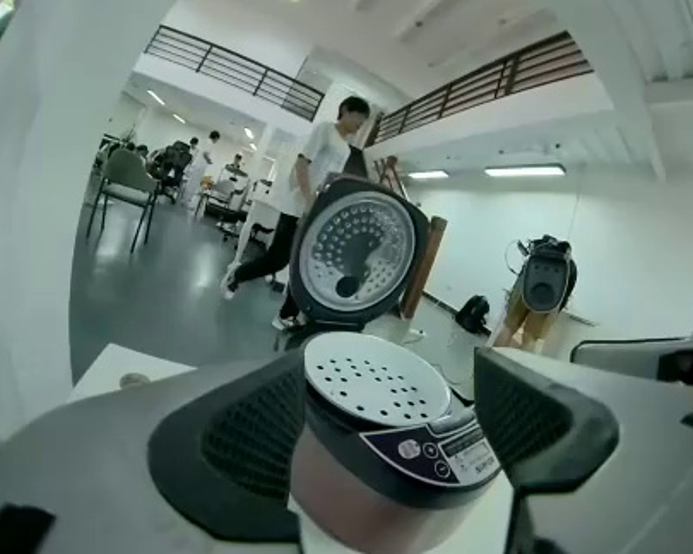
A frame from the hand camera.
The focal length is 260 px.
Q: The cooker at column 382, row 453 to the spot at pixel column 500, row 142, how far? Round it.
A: 11 feet.
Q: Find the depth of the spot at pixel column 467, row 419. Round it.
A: 1 foot.
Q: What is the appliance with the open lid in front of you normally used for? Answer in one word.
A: Cooking
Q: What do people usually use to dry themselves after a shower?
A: A towel
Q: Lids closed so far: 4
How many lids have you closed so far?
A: You have closed 4 lids so far.
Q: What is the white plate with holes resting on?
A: The white plate with holes is resting on top of the open cooker.
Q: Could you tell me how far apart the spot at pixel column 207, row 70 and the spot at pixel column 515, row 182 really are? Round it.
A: 20 feet.
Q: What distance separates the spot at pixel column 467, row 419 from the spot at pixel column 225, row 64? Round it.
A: 21 feet.
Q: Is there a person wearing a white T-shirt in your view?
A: Yes, a person in a white T-shirt is in view.
